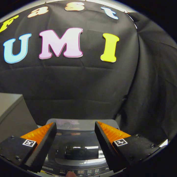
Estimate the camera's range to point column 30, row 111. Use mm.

About 688 mm

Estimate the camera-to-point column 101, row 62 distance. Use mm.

About 612 mm

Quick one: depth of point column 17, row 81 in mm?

About 529 mm

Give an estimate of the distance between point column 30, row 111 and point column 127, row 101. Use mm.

About 1084 mm

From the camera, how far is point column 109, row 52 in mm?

About 585 mm

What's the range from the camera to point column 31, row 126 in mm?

About 227 mm

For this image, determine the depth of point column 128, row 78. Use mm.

About 717 mm

